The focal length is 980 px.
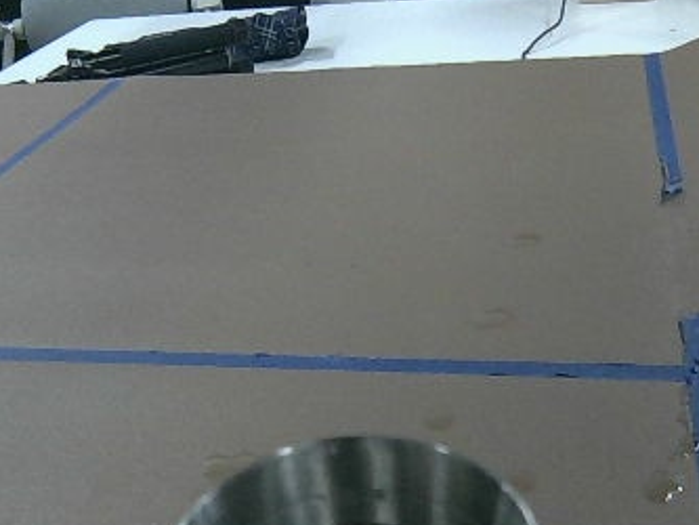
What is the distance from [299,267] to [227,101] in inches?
11.07

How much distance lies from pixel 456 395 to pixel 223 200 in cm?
23.5

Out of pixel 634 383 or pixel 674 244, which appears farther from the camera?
pixel 674 244

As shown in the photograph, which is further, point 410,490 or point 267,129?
point 267,129

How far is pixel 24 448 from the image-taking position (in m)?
0.350

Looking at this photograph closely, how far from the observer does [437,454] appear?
14.1 cm

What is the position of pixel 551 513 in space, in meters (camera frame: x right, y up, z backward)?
(0.061, -0.076, -0.290)

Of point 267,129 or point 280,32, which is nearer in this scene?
point 267,129

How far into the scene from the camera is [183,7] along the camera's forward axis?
2.391 metres

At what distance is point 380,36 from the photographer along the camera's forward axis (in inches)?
48.68

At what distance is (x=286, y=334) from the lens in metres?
0.403

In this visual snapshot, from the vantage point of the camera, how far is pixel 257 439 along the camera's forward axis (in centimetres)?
33.9

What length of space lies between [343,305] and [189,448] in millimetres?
108

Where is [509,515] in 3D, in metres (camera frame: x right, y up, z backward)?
(0.022, -0.035, -0.134)

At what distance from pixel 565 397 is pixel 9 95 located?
587mm

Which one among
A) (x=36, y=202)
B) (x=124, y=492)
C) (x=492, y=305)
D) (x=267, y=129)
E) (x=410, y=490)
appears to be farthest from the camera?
(x=267, y=129)

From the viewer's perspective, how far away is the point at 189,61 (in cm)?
106.9

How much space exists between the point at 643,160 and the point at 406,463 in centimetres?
42.0

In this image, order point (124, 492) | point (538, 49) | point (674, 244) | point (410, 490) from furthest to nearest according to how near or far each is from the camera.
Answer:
point (538, 49) → point (674, 244) → point (124, 492) → point (410, 490)

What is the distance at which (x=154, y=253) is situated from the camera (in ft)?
1.608

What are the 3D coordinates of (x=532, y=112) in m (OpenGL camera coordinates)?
(0.112, 0.092, -0.614)

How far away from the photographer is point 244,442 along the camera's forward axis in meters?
0.339

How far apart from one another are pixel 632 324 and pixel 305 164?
0.253 metres
